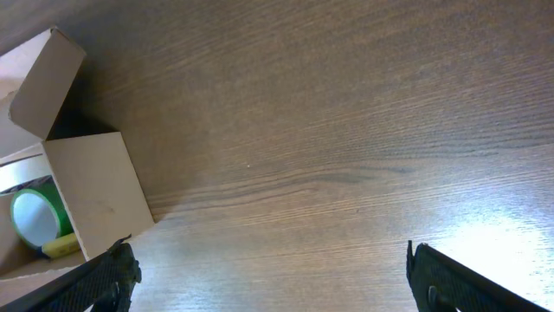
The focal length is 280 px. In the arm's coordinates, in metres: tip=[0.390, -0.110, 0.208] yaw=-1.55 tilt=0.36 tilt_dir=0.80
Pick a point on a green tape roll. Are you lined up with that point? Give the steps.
Green tape roll: pixel (39, 215)
Where the gripper would land: (327, 153)
Error right in the image ≈ -0.369 m
Error up in the image ≈ -0.094 m
Image right, in the arm's axes = (cos(yaw), sin(yaw)) = (cos(-1.55), sin(-1.55)) = (0.021, -1.000)
Image up, in the arm's axes = (-sin(yaw), cos(yaw)) = (1.000, 0.021)
Move = error right · image right + error up · image up = -0.369 · (0.021, -1.000) + (-0.094) · (1.000, 0.021) = (-0.102, 0.367) m
Target = tip + move = (0.390, -0.110) + (-0.102, 0.367) = (0.288, 0.257) m
Distance to move = √((-0.102)² + 0.367²) = 0.381 m
Lined up (within 0.02 m)? 0.381 ≥ 0.02, so no
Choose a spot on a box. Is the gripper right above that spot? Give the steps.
Box: pixel (85, 161)
Where the gripper would land: (327, 153)
Error right in the image ≈ -0.261 m
Error up in the image ≈ -0.013 m
Image right, in the arm's axes = (cos(yaw), sin(yaw)) = (cos(-1.55), sin(-1.55)) = (0.021, -1.000)
Image up, in the arm's axes = (-sin(yaw), cos(yaw)) = (1.000, 0.021)
Move = error right · image right + error up · image up = -0.261 · (0.021, -1.000) + (-0.013) · (1.000, 0.021) = (-0.018, 0.261) m
Target = tip + move = (0.390, -0.110) + (-0.018, 0.261) = (0.372, 0.151) m
Distance to move = √((-0.018)² + 0.261²) = 0.262 m
Lined up (within 0.02 m)? 0.262 ≥ 0.02, so no
